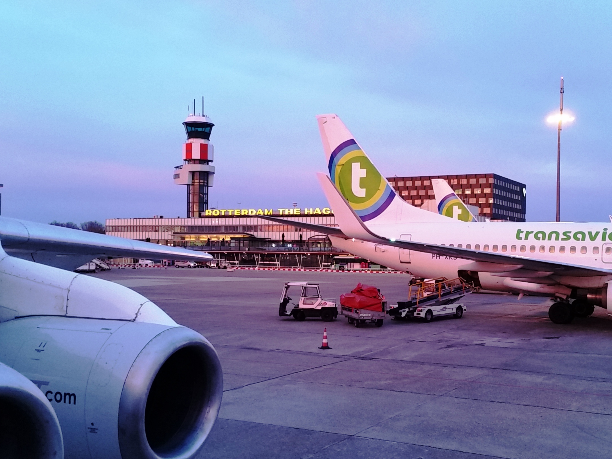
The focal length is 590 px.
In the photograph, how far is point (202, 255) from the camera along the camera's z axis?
6.84m

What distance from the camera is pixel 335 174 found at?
89.8 ft

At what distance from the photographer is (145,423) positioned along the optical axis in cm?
445

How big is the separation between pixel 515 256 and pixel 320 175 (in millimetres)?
7761

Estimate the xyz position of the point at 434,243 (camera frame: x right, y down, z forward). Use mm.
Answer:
(5352, 601, 24081)

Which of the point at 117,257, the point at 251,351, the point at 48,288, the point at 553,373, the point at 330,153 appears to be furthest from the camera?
the point at 330,153

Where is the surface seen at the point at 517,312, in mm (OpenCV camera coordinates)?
(9357, 3651, 25444)

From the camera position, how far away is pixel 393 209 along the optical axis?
26.8 metres

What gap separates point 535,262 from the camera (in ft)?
62.5

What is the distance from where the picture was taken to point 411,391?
10893 millimetres

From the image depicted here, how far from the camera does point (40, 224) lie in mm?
5792

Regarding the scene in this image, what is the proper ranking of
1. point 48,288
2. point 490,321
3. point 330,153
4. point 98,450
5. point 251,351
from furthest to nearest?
point 330,153 → point 490,321 → point 251,351 → point 48,288 → point 98,450

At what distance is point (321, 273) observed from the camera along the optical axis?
64103 millimetres

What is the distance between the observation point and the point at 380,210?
88.7 feet

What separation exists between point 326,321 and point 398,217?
23.0 feet

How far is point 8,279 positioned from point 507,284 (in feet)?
65.0

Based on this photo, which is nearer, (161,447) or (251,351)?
(161,447)

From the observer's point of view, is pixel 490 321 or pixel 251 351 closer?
pixel 251 351

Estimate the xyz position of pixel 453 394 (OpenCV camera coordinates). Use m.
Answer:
(2.72, 3.03, 10.64)

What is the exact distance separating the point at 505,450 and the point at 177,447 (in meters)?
5.12

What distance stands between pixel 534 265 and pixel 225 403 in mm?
13049

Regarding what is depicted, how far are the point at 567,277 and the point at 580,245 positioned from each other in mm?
1945

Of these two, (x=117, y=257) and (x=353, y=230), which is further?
(x=353, y=230)
